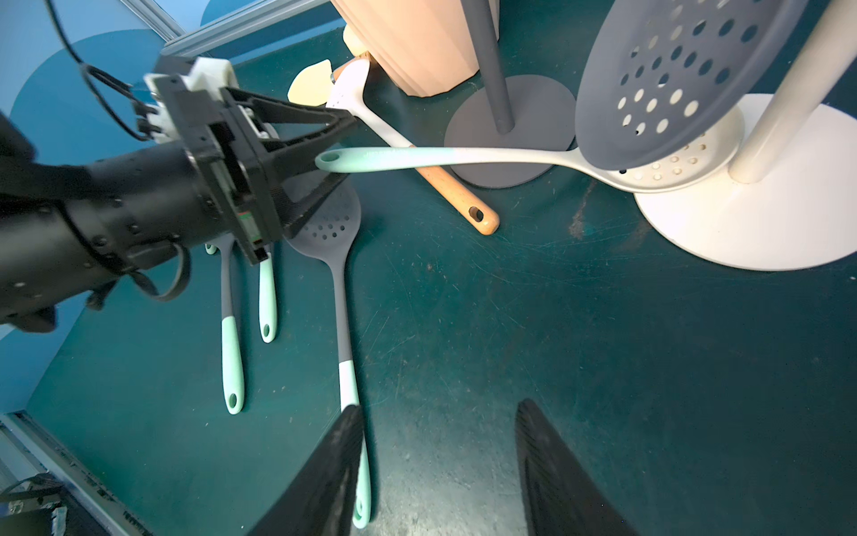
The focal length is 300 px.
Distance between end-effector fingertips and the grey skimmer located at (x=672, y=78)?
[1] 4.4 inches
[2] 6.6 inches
2
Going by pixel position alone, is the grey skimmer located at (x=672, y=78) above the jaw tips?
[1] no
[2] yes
2
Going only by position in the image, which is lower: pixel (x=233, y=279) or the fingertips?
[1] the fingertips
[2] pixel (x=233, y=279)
1
